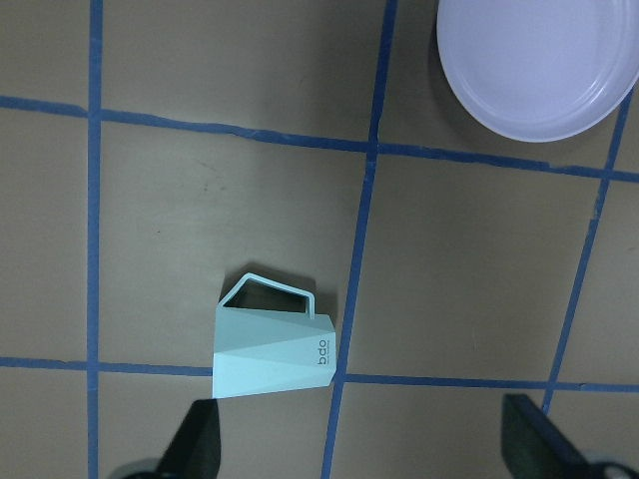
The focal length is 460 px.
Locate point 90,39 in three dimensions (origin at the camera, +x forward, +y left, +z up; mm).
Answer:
(375, 188, 164)

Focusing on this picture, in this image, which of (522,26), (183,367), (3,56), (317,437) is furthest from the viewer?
(317,437)

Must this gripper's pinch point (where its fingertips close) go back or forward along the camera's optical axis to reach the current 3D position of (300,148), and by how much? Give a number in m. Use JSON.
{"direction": "forward", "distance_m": 0.258}

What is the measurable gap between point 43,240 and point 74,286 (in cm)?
4.9

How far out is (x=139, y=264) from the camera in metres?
0.427

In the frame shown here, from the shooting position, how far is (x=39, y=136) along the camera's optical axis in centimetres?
38.9

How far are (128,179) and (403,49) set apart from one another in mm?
267

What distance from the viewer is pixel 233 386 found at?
387 mm

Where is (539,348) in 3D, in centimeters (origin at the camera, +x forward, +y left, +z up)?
(50.5, -23.7, -11.7)

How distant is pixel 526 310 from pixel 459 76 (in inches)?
9.99

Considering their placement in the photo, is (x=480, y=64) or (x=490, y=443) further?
(x=490, y=443)

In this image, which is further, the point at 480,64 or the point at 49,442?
the point at 49,442

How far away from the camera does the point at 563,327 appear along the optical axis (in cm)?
50.2

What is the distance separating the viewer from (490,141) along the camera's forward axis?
0.438 m

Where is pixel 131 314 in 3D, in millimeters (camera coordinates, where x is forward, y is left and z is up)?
(438, 180, -70)

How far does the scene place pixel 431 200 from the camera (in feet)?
1.465

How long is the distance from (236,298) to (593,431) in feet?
1.466

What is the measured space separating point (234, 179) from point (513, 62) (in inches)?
10.73

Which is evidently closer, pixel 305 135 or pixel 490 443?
pixel 305 135

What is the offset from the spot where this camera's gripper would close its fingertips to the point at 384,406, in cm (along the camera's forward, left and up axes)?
(33.8, -5.5, -12.1)

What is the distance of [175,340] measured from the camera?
450mm

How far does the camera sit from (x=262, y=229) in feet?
1.421

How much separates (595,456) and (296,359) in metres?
0.414

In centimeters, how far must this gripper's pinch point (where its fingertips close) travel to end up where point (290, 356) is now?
24.2

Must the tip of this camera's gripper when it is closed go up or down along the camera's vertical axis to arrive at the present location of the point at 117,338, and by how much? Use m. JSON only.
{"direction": "down", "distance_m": 0.036}

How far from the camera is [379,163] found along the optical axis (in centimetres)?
43.1

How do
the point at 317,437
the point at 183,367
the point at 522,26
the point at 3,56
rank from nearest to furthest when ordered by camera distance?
the point at 3,56 < the point at 522,26 < the point at 183,367 < the point at 317,437
